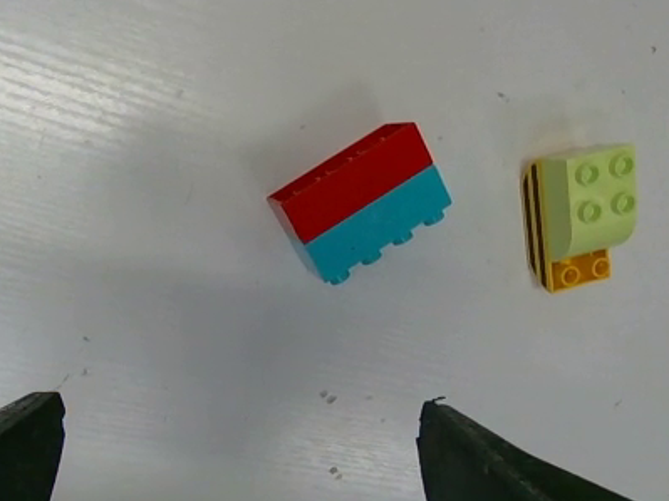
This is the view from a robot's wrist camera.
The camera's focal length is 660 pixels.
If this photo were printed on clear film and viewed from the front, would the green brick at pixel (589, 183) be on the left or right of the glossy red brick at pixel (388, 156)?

right

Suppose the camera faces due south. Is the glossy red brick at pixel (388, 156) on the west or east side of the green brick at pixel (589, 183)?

east

